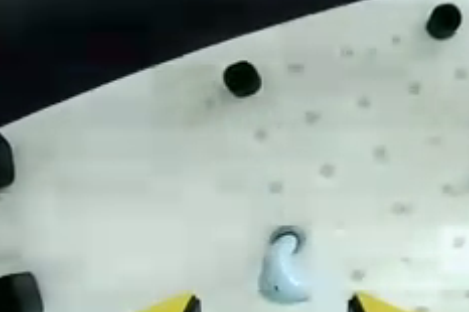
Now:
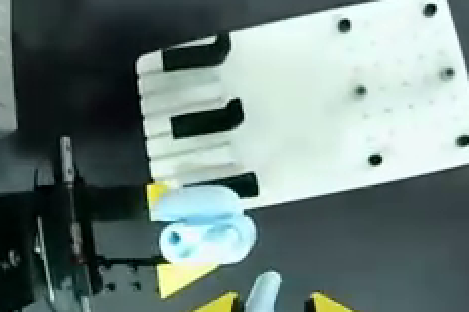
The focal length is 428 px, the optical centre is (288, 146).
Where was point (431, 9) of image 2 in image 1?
[448, 17]
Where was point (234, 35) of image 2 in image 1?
[33, 119]
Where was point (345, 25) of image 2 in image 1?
[239, 75]
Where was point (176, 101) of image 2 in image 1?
out of view
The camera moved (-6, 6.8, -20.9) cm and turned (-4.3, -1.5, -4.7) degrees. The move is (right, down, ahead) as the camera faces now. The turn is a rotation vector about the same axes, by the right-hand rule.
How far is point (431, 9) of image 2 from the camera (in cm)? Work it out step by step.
In image 1: (448, 17)
Lens distortion: too large to triangulate
Depth by eye ≈ 35.3 cm
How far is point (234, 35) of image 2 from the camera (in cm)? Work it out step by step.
In image 1: (33, 119)
Lens distortion: too large to triangulate
Depth by eye ≈ 37.8 cm
